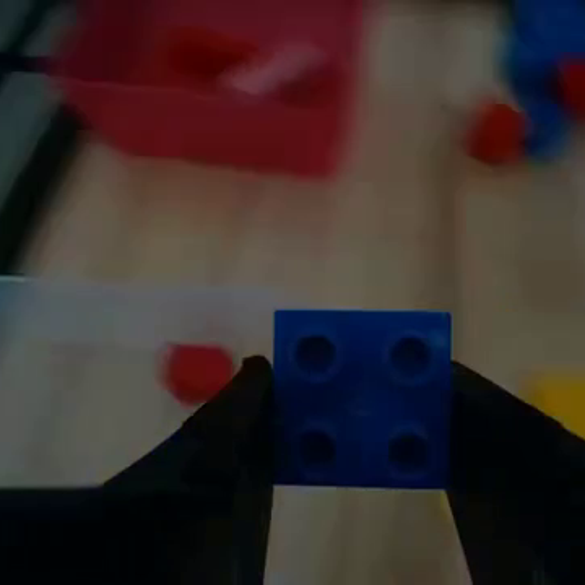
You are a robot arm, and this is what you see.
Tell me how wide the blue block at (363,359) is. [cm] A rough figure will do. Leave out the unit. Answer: 3
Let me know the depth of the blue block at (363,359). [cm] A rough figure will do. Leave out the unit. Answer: 9
